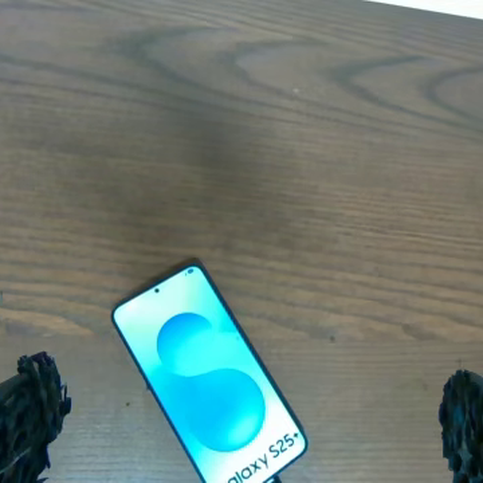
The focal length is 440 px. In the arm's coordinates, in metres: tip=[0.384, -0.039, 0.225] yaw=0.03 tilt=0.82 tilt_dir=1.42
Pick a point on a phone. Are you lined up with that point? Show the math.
Phone: at (218, 395)
Going straight down, the gripper lands at: (187, 396)
Offset right in the image ~ 0.021 m
Offset up in the image ~ 0.001 m
Image right, in the arm's axes = (cos(yaw), sin(yaw)) = (cos(0.03), sin(0.03)) = (1.000, 0.030)
Image up, in the arm's axes = (-sin(yaw), cos(yaw)) = (-0.030, 1.000)
Move = offset right * image right + offset up * image up = 0.021 * (1.000, 0.030) + 0.001 * (-0.030, 1.000) = (0.021, 0.002) m
Goal = tip + move = (0.384, -0.039) + (0.021, 0.002) = (0.405, -0.037) m
Length of the move = sqrt(0.021**2 + 0.002**2) = 0.021 m
Lined up (within 0.02 m)? 0.021 >= 0.02, so no
